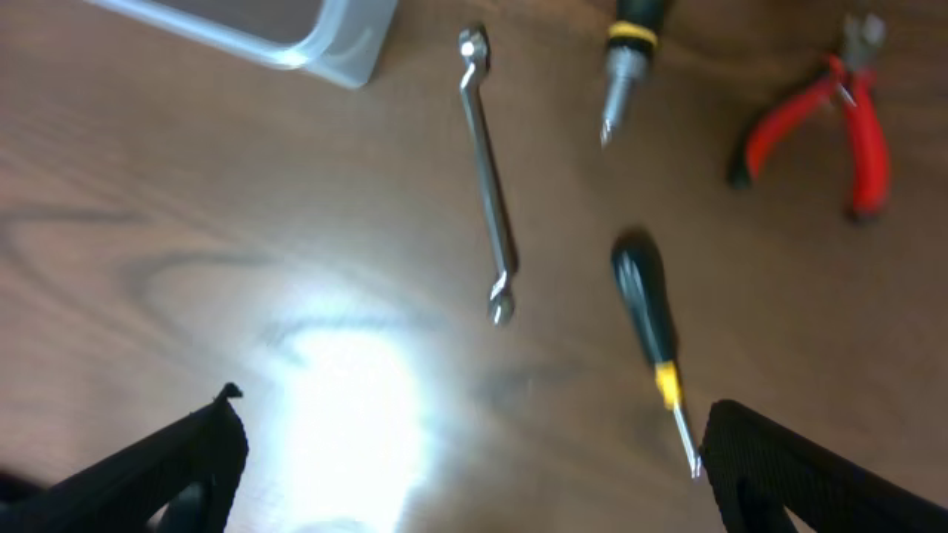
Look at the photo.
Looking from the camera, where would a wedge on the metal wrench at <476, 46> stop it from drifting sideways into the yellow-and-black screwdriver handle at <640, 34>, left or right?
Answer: right
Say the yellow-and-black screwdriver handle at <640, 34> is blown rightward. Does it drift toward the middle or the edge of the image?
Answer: the edge
